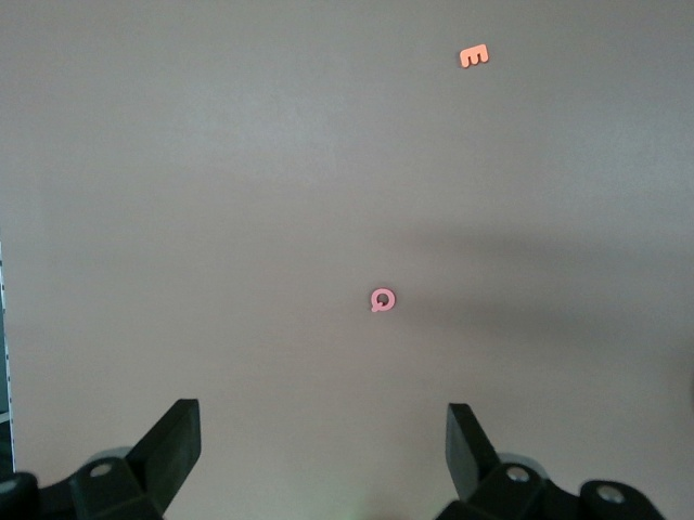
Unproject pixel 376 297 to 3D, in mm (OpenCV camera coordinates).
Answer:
(37, 46, 594)

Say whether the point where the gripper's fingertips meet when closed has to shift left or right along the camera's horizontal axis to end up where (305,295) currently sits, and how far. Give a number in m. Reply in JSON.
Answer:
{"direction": "left", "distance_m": 0.055}

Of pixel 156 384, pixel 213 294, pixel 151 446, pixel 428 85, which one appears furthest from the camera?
pixel 156 384

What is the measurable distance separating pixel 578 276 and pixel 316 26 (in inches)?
18.83

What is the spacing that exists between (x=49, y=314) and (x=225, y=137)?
0.41m

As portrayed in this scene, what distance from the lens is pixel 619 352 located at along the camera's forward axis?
583mm

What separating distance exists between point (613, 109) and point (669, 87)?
0.07m

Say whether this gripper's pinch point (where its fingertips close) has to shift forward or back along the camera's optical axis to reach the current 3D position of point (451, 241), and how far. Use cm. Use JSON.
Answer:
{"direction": "forward", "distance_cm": 40.9}

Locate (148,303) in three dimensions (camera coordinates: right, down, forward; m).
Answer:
(-0.310, 0.060, 0.641)

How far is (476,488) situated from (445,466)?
1.963 feet

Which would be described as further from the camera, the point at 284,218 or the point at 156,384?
the point at 156,384

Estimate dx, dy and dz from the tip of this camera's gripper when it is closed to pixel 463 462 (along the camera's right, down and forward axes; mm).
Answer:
(45, -2, -36)

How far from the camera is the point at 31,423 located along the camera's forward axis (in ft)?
2.32

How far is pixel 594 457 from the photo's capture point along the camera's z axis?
0.62 m

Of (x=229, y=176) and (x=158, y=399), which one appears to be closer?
(x=229, y=176)

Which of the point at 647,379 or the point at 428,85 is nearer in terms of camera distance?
the point at 428,85

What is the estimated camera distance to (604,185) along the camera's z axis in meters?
0.54

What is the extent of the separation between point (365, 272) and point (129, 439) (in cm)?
49.1

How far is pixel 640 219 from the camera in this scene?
21.38 inches

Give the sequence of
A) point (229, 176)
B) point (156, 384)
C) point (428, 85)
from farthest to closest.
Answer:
point (156, 384), point (229, 176), point (428, 85)

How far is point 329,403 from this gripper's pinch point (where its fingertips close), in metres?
0.50

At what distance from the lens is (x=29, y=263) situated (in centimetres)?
64.6

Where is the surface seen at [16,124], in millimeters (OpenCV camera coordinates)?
(-481, -203, 601)

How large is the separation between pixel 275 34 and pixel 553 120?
0.37 metres

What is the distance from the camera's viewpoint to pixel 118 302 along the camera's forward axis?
0.65 meters

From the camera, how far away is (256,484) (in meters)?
0.69

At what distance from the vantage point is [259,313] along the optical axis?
625 millimetres
